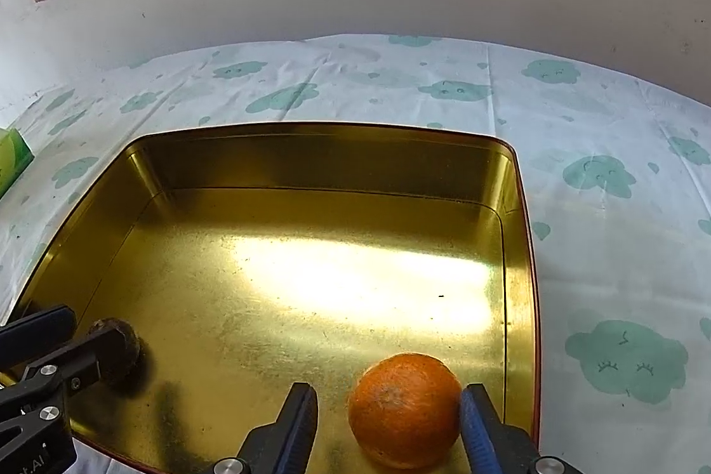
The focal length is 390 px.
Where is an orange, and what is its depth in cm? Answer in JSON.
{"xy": [405, 402], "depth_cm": 11.7}
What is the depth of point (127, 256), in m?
0.209
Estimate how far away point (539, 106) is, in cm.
29.4
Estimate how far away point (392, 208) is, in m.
0.220
